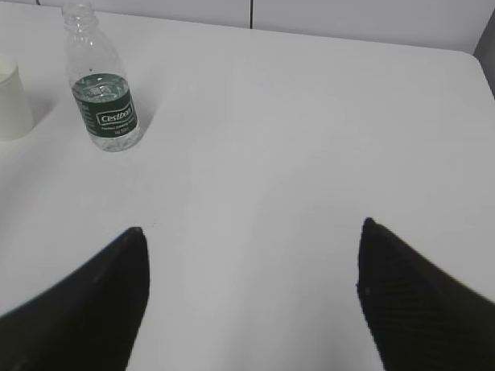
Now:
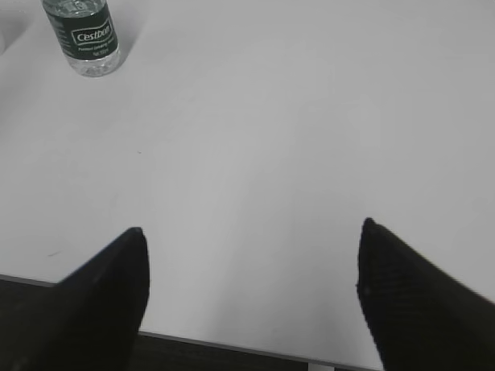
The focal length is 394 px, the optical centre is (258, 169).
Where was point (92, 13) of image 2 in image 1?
[115, 96]
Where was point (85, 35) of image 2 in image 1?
[109, 117]
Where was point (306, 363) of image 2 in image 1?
out of view
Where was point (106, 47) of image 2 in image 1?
[127, 126]
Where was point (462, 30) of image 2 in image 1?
[457, 101]
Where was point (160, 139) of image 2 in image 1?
[174, 210]
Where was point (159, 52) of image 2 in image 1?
[175, 127]
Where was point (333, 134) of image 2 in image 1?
[338, 204]
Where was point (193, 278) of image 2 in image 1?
[204, 351]
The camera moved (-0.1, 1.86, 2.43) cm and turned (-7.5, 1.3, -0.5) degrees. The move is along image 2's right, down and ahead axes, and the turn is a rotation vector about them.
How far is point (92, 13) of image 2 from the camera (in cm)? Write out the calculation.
Same point in image 1: (115, 96)
Lens distortion: small
Corrected for the turn = (115, 96) rotated by (7.5, -1.3, 0.5) degrees = (101, 39)
Shift in y = 39 − 13 = 26 px
Pixels from centre = 39 − 169 = -130 px
Depth = (focal length × move down − pixels from centre × move ahead) ÷ shift = (394 × 1.86 − (-130) × 2.43) ÷ 26 = (732.84 − (-315.9)) ÷ 26 = 1048.74 ÷ 26 = 40.3 cm
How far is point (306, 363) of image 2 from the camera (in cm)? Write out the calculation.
Same point in image 1: out of view, so can't triangulate
Depth ≈ 30.9 cm
